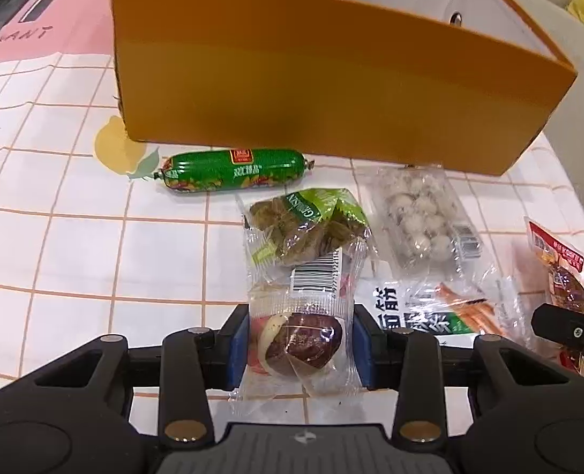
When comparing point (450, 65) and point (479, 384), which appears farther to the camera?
point (450, 65)

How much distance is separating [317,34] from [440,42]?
0.226 feet

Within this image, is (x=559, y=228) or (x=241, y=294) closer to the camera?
(x=241, y=294)

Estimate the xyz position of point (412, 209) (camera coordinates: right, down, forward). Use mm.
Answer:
(73, -17, 234)

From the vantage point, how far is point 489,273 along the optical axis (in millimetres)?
239

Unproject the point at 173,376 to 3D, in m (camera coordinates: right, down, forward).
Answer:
(-0.026, 0.030, 0.080)

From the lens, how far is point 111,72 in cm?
28.1

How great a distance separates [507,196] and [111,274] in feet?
0.939

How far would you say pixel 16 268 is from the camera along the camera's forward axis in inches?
7.27

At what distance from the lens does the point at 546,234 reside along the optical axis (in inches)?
9.01

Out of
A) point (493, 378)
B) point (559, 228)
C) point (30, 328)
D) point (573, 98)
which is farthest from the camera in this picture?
point (573, 98)

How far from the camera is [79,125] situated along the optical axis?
0.246 m

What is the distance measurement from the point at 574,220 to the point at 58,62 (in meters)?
0.469

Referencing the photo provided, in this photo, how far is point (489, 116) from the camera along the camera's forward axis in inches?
9.39

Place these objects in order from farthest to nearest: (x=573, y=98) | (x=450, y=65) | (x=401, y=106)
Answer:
(x=573, y=98), (x=401, y=106), (x=450, y=65)

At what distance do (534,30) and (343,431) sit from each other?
1.049ft

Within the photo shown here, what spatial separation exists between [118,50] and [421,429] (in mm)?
218

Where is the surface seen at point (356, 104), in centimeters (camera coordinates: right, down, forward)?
(3.9, -8.0, 23.0)

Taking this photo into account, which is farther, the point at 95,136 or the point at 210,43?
the point at 95,136

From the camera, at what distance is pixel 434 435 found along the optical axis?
0.059m

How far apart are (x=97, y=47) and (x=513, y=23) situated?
1.186ft

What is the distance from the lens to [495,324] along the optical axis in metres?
0.211

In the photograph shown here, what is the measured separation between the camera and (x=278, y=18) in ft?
0.588
